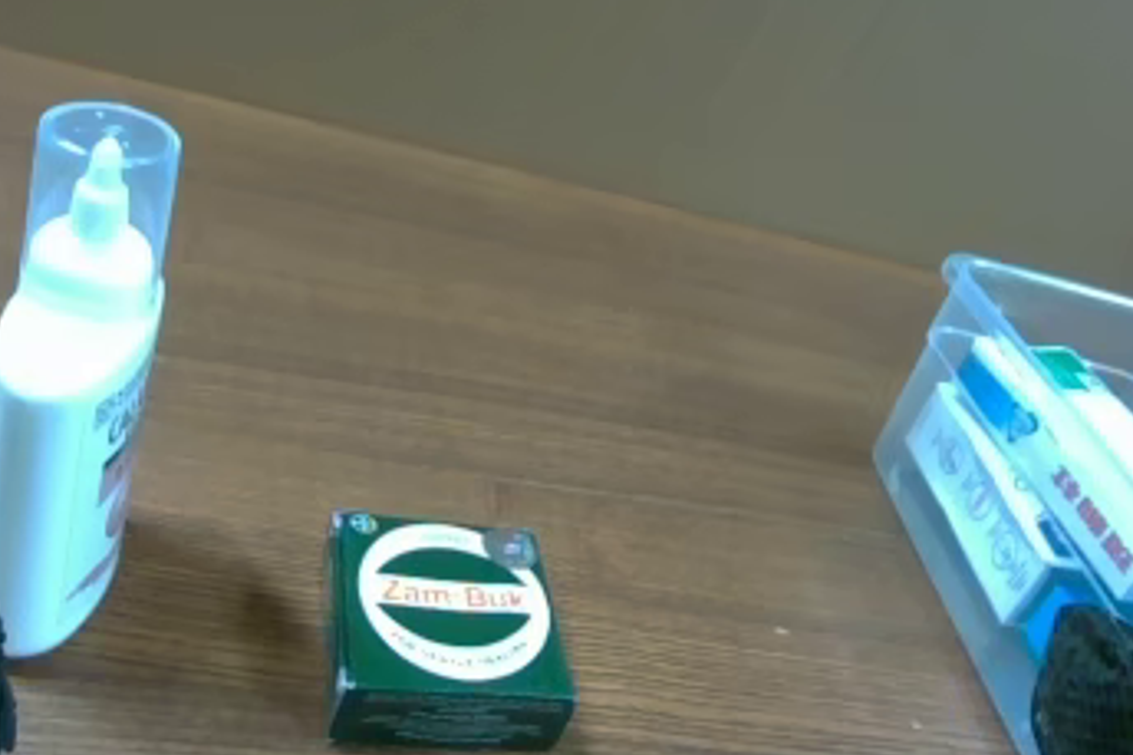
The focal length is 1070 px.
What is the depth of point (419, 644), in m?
0.284
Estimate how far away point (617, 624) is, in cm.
34.7
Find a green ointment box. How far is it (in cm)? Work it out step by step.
Pixel: (442, 608)
Endpoints: (331, 629), (558, 629)
Span in the image = 558 - 331 = 227 px
Actual span ≈ 6.3 cm
Depth = focal length · actual span / span in the image = 1070 · 6.3 / 227 = 29.7 cm
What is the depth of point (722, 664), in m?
0.347
